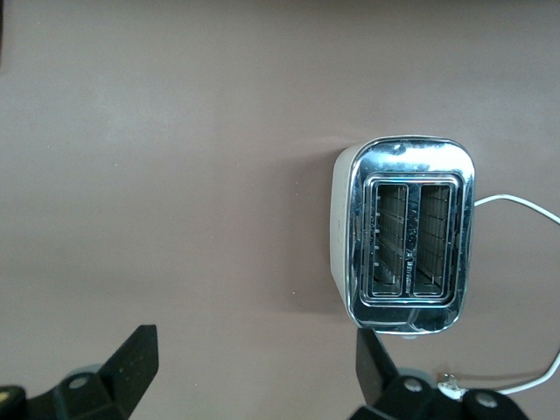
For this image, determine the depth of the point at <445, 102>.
approx. 22.3 inches
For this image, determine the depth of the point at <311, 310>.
approx. 24.3 inches
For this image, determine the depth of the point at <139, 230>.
approx. 23.6 inches
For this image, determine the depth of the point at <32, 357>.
approx. 24.9 inches
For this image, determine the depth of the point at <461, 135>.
approx. 22.5 inches
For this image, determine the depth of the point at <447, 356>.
approx. 24.6 inches
